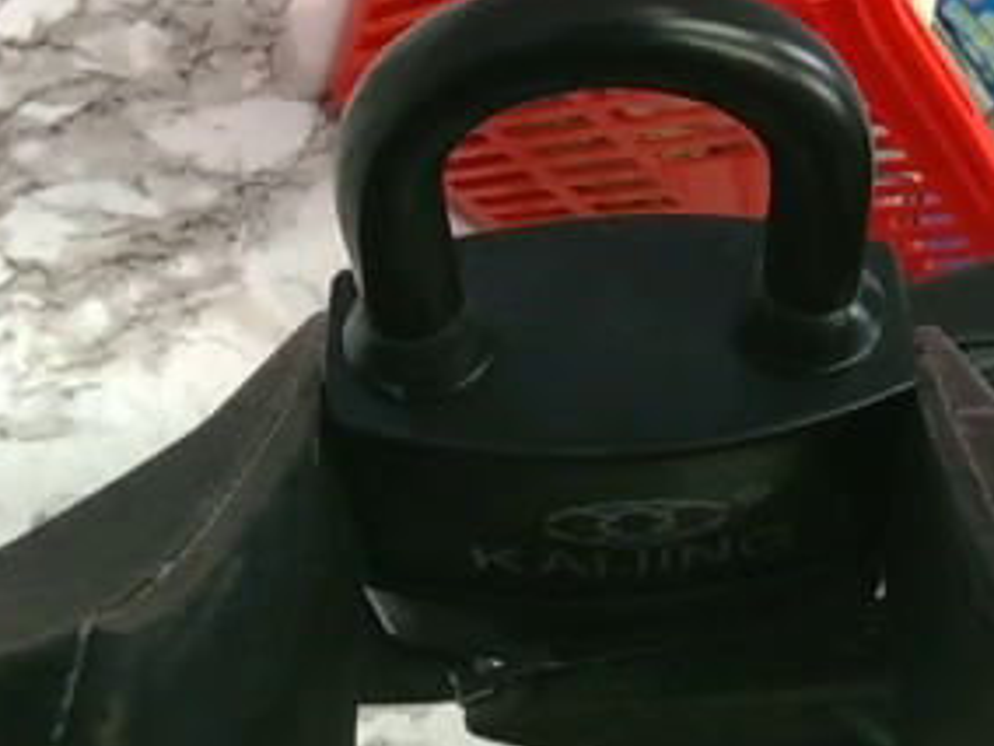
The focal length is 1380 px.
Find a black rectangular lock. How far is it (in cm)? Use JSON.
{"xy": [607, 429], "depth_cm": 11.5}
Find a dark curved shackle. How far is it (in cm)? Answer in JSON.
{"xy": [663, 33], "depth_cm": 10.0}
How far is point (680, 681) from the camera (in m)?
0.135
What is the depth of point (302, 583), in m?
0.097
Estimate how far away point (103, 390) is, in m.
0.414
